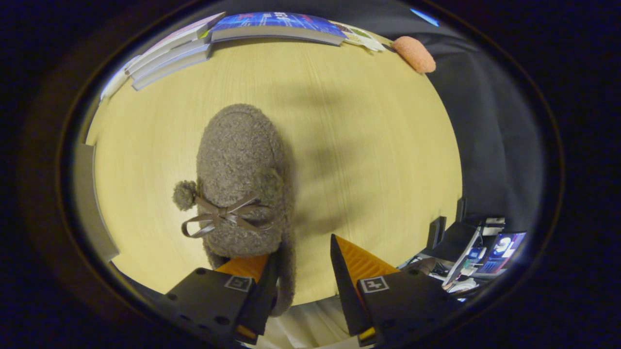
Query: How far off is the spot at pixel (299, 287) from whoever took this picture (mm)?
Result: 177
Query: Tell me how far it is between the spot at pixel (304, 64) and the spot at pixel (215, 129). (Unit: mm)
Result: 184
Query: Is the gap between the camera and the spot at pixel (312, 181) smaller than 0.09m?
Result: No
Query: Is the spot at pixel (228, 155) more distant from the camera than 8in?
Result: No
